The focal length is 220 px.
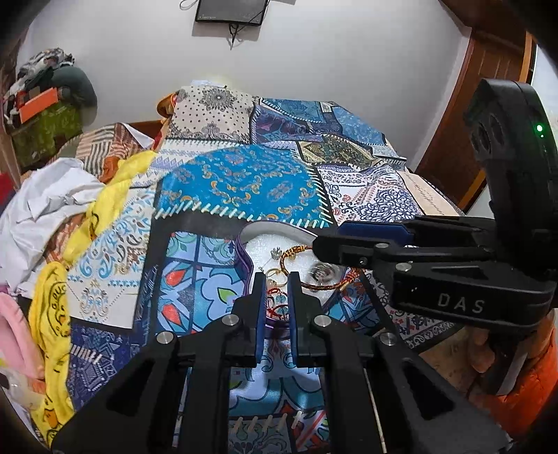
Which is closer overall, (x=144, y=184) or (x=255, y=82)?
(x=144, y=184)

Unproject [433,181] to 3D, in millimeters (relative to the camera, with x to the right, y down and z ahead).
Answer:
(1562, -440, 1743)

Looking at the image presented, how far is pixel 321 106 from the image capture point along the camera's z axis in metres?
0.776

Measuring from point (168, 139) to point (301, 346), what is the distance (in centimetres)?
54.7

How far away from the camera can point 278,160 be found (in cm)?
37.0

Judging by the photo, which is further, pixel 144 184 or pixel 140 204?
pixel 144 184

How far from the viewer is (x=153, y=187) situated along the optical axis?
22.3 centimetres

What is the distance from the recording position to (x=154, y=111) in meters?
1.128

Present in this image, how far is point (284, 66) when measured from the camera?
1141 mm

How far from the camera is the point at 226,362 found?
6.3 centimetres

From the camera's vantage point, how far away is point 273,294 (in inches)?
6.15

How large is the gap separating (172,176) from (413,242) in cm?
26.2

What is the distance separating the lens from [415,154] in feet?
6.339

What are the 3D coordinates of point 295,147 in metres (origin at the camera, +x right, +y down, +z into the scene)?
(0.035, -0.173, 0.458)

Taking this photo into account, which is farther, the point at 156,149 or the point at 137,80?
the point at 137,80

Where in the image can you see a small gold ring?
[273,272]

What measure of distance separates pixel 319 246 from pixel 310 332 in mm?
66
